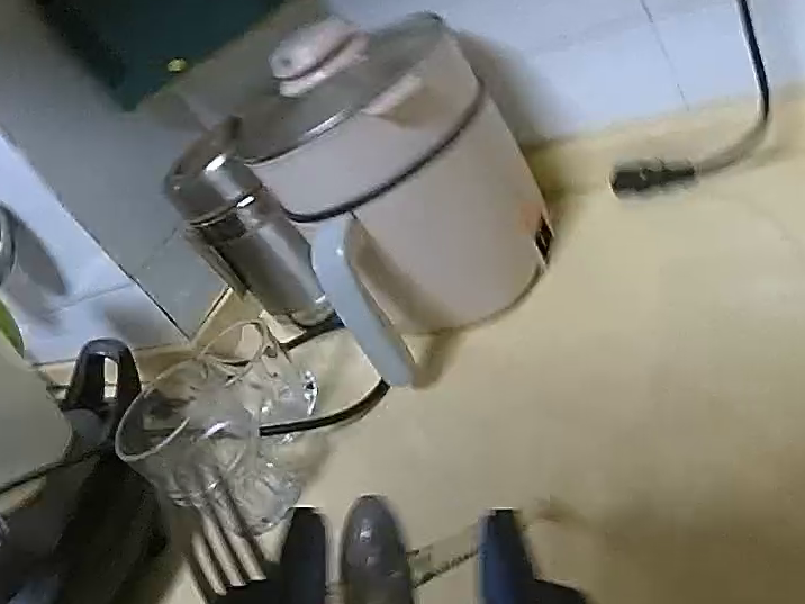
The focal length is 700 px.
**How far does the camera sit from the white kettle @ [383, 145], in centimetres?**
39.7 cm

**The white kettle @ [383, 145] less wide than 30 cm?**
yes

